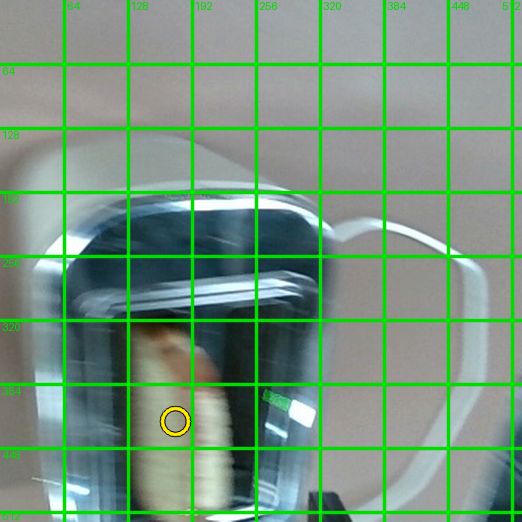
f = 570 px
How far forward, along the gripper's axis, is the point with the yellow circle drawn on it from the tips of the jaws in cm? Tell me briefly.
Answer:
Still 10.3 cm.
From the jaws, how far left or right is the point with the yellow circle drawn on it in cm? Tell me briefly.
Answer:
Something like 0.8 cm to the right.
